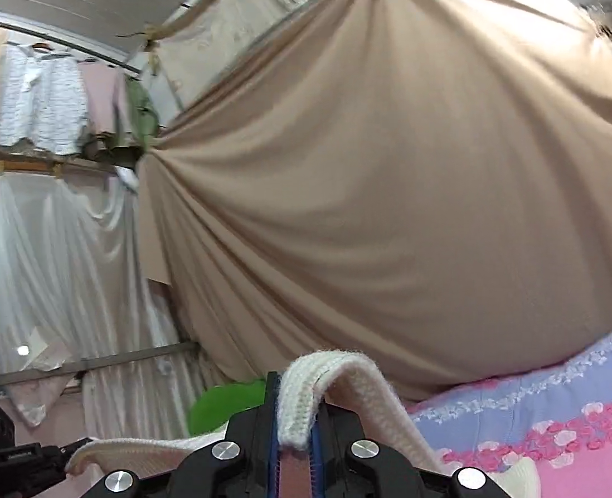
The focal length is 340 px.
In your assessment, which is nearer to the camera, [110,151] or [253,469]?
[253,469]

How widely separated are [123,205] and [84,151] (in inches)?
12.83

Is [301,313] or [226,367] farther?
[226,367]

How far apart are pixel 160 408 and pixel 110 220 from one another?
71.6 centimetres

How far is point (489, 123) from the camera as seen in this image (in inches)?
25.81

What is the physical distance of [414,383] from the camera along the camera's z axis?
0.806m

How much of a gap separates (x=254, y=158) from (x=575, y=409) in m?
0.972

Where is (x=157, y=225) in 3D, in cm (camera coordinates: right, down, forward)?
(-55.5, -10.2, 122.3)

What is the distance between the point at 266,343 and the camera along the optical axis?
104.1 cm

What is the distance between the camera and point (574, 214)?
1.844ft

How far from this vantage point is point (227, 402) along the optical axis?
3.451ft

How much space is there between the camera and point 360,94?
813mm

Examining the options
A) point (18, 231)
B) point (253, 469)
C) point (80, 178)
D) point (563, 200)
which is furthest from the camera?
point (80, 178)

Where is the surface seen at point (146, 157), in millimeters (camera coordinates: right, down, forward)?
(-648, -397, 1301)

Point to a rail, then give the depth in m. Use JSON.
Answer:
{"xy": [90, 53], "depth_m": 1.568}

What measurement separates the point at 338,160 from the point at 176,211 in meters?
0.655

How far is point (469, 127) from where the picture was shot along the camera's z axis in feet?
2.221

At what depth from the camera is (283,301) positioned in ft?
3.195
